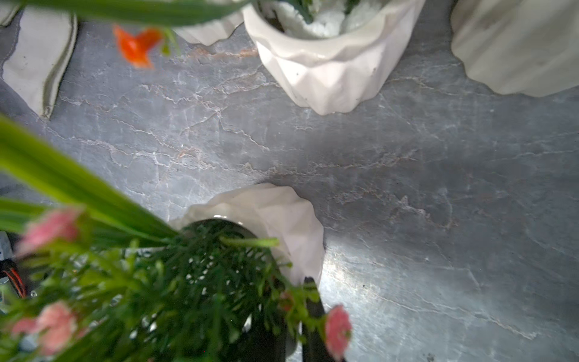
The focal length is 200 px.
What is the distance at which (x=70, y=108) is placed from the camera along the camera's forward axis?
0.735ft

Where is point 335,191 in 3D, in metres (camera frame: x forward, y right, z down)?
(0.158, 0.035, 0.011)

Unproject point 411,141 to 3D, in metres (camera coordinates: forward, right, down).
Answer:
(0.145, 0.086, -0.023)

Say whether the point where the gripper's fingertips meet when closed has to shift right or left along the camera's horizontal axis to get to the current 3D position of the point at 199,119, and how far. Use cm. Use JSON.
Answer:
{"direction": "left", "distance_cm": 8.4}

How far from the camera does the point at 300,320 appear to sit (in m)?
0.073

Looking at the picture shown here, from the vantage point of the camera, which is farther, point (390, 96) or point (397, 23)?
point (390, 96)

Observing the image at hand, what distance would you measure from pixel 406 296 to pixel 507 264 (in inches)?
2.62

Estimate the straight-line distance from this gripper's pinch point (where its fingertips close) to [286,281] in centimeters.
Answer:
1.2

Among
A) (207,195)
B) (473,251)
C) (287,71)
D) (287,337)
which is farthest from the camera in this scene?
(207,195)

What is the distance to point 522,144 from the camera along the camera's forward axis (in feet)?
0.425

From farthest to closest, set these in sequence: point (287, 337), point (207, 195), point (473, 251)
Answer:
point (207, 195) → point (473, 251) → point (287, 337)

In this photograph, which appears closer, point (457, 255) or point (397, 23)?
point (397, 23)

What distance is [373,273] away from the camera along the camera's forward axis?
15.3cm

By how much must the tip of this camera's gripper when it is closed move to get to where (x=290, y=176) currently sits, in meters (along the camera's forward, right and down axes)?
(0.071, -0.001, -0.051)

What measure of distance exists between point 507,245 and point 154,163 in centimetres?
28.9

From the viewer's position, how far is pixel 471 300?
13.9 cm

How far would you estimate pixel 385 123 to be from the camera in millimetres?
148

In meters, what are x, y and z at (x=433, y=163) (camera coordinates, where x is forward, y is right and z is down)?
(0.142, 0.100, -0.008)

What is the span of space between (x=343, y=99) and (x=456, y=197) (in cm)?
10.0

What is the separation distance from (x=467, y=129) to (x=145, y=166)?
272mm

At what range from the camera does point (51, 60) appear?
21.8 cm

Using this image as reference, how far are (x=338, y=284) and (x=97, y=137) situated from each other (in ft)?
0.908

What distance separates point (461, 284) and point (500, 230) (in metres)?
0.042

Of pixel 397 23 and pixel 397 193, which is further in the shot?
pixel 397 193

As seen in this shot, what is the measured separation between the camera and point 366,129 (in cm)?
15.2

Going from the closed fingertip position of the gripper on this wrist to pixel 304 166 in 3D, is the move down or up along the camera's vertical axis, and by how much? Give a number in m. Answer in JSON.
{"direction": "up", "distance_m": 0.058}

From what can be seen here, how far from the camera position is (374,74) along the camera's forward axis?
0.105 metres
